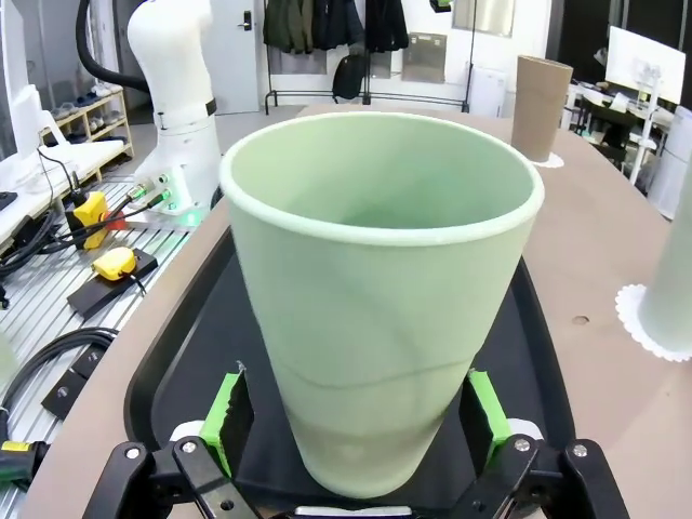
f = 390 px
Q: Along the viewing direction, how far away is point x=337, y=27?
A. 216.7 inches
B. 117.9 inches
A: B
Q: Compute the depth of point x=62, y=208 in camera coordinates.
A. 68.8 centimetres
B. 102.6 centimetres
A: A
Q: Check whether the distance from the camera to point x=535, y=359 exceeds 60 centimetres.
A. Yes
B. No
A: B
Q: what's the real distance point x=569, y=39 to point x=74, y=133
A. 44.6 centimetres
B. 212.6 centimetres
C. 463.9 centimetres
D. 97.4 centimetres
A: C
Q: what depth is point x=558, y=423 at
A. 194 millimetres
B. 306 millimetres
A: A
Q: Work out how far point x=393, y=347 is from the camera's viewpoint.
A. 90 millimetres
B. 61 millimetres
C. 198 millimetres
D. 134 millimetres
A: A
